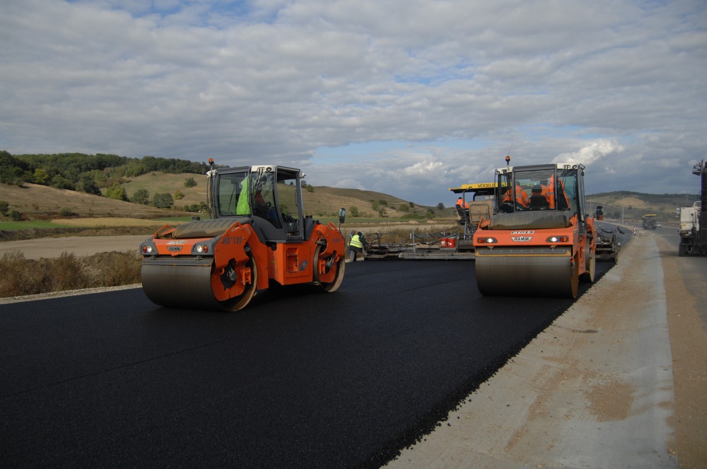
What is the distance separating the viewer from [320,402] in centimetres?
392

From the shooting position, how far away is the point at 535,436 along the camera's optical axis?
3.59m

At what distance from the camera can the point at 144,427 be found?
3473mm

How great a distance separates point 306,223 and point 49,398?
214 inches

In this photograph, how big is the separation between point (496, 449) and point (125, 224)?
139 ft

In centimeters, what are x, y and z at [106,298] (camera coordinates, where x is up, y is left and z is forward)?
(-101, 388, 862)

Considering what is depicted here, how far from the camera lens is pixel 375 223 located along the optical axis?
2048 inches

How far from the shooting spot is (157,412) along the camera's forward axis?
3.73m

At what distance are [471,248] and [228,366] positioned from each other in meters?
11.8

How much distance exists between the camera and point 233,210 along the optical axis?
840 cm

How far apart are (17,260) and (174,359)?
868 centimetres

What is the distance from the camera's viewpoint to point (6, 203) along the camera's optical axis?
41.4 m

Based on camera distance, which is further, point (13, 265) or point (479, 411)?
point (13, 265)

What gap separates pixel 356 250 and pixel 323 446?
13.6m

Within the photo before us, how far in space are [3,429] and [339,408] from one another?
2.13 meters

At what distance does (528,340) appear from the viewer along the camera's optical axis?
5879 millimetres

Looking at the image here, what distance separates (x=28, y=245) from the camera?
88.0 ft

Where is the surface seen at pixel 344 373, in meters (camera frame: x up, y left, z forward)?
(-1.17, 0.07, 4.60)

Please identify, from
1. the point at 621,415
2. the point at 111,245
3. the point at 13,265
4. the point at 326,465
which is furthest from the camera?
the point at 111,245

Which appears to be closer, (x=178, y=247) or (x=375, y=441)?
(x=375, y=441)

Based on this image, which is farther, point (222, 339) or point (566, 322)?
point (566, 322)

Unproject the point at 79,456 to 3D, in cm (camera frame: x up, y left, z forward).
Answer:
(-124, 153, 307)

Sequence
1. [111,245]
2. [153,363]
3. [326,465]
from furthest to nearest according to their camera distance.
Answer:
[111,245], [153,363], [326,465]
